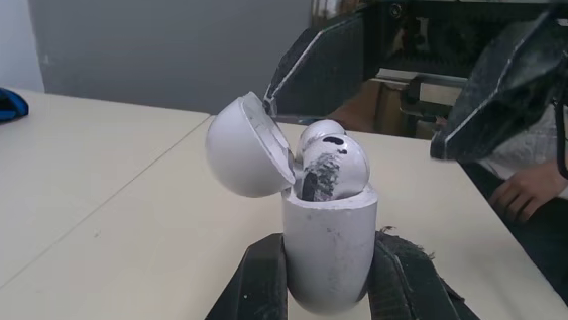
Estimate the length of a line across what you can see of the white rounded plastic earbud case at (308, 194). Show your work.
Actual size ≈ 4.8 cm
Endpoints: (246, 96), (365, 283)
Size in pixels = √((365 - 246)² + (283 - 96)²) = 222 px
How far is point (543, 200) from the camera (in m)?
0.838
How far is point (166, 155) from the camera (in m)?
0.483
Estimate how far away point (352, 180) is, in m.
0.079
